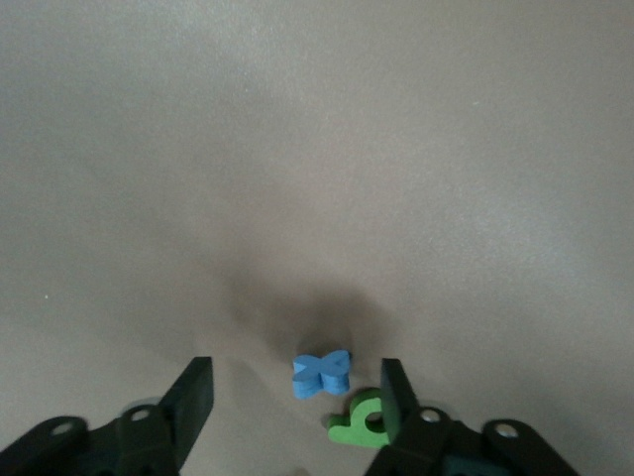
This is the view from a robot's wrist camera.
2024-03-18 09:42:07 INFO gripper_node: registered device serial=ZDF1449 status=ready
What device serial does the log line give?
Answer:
The log line gives the device serial as ZDF1449.
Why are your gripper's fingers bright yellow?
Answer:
They aren't yellow; the gripper's fingers are black.
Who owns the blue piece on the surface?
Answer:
Can't tell from the photo.
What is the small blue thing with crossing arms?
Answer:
It looks like a toy letter X.
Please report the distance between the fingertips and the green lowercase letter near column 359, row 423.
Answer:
about 0.031 m
